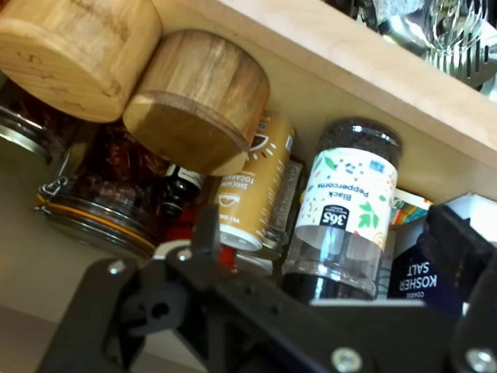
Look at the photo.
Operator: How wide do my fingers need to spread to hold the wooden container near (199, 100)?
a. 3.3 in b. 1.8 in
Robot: a
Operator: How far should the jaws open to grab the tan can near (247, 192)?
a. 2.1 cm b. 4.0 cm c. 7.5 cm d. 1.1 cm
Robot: b
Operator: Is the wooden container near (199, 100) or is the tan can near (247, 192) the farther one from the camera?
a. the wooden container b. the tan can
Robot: b
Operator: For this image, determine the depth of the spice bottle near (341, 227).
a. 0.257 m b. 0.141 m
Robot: a
